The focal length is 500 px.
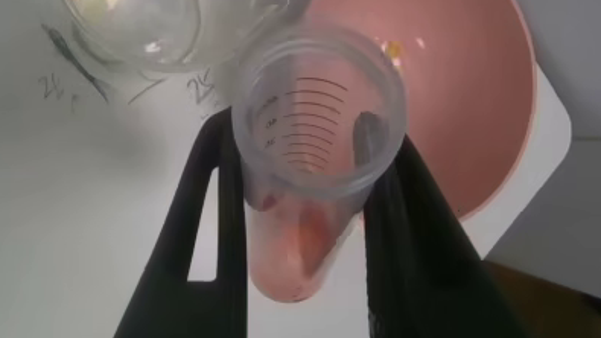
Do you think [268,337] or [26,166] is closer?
[26,166]

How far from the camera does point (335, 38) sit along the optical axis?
0.100 meters

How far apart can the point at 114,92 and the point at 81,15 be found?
1.68 inches

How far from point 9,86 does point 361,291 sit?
247 mm

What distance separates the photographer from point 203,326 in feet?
0.235

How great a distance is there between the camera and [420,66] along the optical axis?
31.6cm

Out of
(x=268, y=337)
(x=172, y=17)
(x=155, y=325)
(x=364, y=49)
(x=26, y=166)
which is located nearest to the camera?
(x=155, y=325)

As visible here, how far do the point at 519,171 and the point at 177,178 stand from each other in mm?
262

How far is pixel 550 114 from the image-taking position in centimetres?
39.8

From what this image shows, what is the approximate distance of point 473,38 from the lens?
11.63 inches

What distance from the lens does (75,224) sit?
0.846 ft

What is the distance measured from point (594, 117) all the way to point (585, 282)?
14.53 inches

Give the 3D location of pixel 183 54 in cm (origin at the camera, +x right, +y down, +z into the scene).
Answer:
(-6.6, -6.5, 27.2)

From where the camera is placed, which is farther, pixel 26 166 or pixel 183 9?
pixel 183 9

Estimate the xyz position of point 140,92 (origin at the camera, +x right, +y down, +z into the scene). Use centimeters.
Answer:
(-8.8, -4.2, 26.5)

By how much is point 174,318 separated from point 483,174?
249mm

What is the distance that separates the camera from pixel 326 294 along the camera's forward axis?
0.329 m

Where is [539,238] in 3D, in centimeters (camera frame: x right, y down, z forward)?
(29.6, 8.6, 64.3)

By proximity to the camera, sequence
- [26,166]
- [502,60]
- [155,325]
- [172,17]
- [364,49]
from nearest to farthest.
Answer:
[155,325] → [364,49] → [26,166] → [172,17] → [502,60]

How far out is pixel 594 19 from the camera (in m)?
0.327

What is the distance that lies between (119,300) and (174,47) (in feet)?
0.475

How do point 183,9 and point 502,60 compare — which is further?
point 502,60

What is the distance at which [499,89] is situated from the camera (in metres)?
0.296
